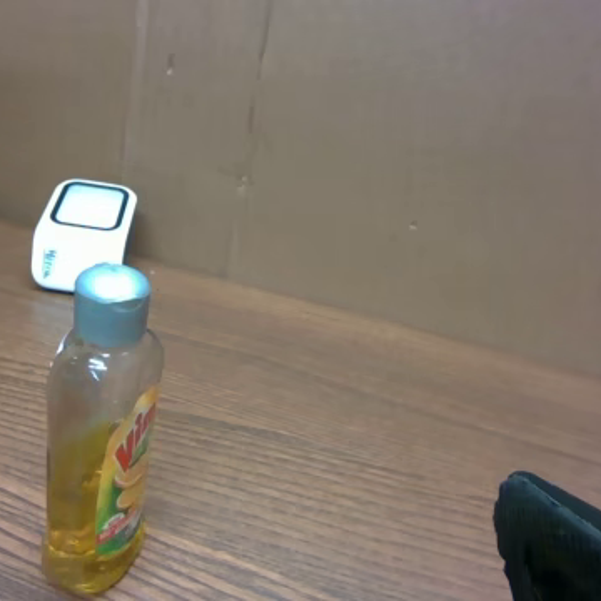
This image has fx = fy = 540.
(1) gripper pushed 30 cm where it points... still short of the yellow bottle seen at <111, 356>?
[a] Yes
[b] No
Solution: b
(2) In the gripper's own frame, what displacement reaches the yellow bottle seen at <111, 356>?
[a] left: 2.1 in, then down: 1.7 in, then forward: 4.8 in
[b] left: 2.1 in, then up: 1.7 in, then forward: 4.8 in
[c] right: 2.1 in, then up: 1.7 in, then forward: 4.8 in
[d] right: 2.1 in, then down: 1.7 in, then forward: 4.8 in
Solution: a
